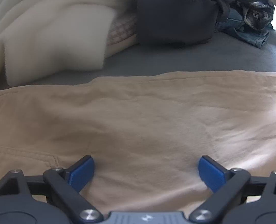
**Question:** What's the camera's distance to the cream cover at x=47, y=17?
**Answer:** 22.1 cm, roughly.

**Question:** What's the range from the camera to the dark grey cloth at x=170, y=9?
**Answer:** Approximately 24.5 cm.

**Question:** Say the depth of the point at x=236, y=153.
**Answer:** Close to 12.8 cm.

